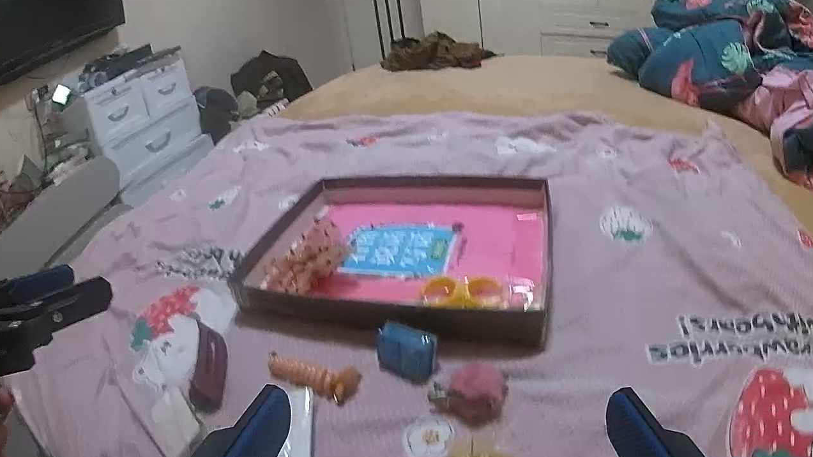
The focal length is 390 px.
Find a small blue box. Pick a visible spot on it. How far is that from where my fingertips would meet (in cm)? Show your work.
Where the fingertips would meet: pixel (451, 390), depth ≈ 12.9 cm
Small blue box: pixel (407, 352), depth ≈ 28.5 cm
Ahead = object depth - fingertip depth = 28.5 - 12.9 = 15.6 cm
Right of the fingertips ≈ -3.1 cm
Down from the fingertips ≈ 1.4 cm
Distance = √(ahead² + right² + down²) = √(15.6² + (-3.1)² + 1.4²) = 16.0 cm
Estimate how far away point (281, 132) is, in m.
0.795
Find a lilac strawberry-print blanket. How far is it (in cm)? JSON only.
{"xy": [694, 293], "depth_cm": 31.5}
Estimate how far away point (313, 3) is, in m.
2.491
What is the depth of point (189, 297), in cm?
39.1
